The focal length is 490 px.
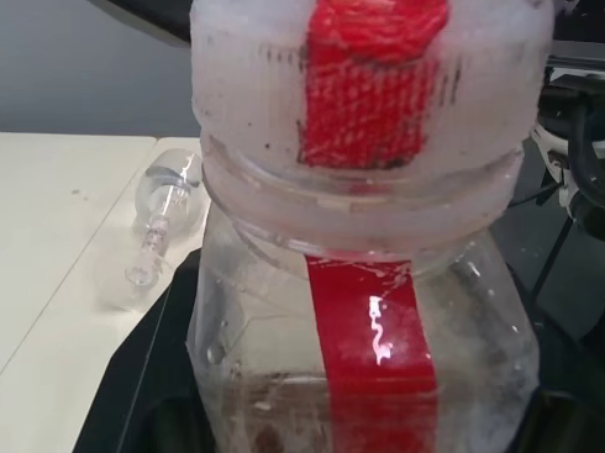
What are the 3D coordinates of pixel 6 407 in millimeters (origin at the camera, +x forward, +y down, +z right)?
(328, 124, -201)

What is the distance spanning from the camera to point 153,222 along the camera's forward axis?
0.47 meters

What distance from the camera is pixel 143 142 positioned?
0.65 meters

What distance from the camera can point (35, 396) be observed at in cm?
33.5

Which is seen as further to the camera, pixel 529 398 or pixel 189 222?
pixel 189 222

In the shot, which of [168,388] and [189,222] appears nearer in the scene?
[168,388]

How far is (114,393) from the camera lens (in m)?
0.06

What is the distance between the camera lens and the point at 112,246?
469mm

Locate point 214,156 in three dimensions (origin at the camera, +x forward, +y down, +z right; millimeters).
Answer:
(62, -9, -11)

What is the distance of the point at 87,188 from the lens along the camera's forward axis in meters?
0.55

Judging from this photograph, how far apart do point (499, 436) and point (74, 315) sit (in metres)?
0.40

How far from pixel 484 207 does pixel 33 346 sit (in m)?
0.40

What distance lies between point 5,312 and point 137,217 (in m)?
0.15

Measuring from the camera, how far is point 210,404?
0.200 ft

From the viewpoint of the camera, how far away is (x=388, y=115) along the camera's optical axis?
60 mm

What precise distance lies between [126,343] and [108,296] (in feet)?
1.24

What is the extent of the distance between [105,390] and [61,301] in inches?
15.49

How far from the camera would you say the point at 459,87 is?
0.06 meters

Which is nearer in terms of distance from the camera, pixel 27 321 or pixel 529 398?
pixel 529 398

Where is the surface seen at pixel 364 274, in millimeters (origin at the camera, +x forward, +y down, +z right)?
(62, 6, 8)
